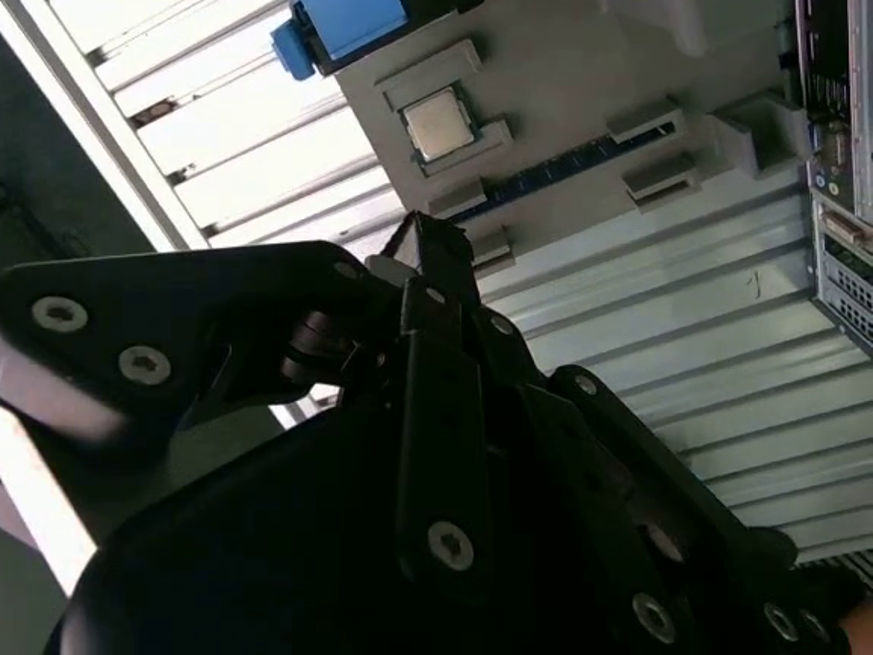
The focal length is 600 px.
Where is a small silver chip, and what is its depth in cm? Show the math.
Position in the image: (438, 121)
Edges: (425, 98), (452, 152)
Size in pixels = sqrt((452 - 425)**2 + (152 - 98)**2) = 60 px
Physical size ~ 3.3 cm
Distance = focal length * physical size / size in pixels = 600 * 3.3 / 60 = 33.0 cm
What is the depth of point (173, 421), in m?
0.07
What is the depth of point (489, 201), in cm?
34.6
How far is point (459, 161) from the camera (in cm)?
34.5
